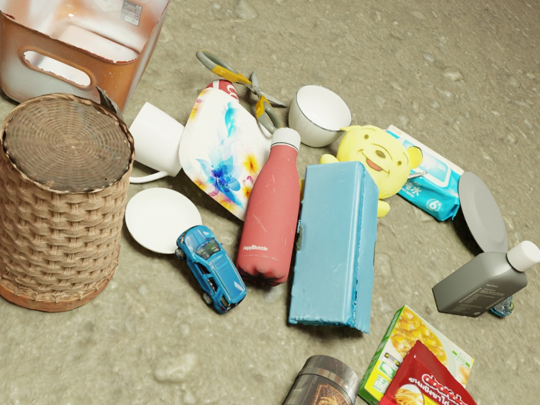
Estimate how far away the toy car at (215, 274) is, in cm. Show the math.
Opposite edges: (186, 229), (234, 307)
Actual size across the line of sight ≈ 11.8 cm
Apparent size = √((234 − 186)² + (307 − 229)²) = 92 px
Focal length ≈ 530 px
Depth = focal length × actual size / apparent size = 530 × 11.8 / 92 = 68.0 cm
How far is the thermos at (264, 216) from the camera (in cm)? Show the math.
Opposite edges: (289, 128), (258, 282)
Actual size across the line of sight ≈ 22.6 cm
Apparent size = √((289 − 258)² + (282 − 128)²) = 157 px
Depth = focal length × actual size / apparent size = 530 × 22.6 / 157 = 76.3 cm
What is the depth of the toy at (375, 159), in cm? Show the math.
Opposite edges: (341, 128), (408, 177)
Actual size across the line of sight ≈ 13.7 cm
Apparent size = √((408 − 341)² + (177 − 128)²) = 83 px
Depth = focal length × actual size / apparent size = 530 × 13.7 / 83 = 87.5 cm
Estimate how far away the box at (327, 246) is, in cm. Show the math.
Opposite edges: (345, 162), (328, 325)
Actual size across the line of sight ≈ 23.8 cm
Apparent size = √((345 − 328)² + (325 − 162)²) = 164 px
Depth = focal length × actual size / apparent size = 530 × 23.8 / 164 = 76.9 cm
